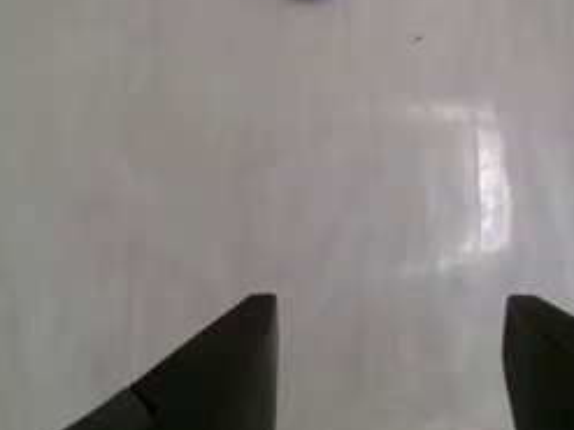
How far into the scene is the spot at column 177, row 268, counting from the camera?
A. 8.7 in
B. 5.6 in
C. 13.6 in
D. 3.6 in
A
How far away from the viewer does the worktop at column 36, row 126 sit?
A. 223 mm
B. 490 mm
A
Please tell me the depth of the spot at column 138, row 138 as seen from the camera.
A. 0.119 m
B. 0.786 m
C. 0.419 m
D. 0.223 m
D
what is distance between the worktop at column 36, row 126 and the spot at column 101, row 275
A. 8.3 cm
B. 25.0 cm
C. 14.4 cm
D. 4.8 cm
D
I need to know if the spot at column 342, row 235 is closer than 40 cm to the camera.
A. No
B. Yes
B
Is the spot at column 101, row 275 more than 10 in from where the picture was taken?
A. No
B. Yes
A
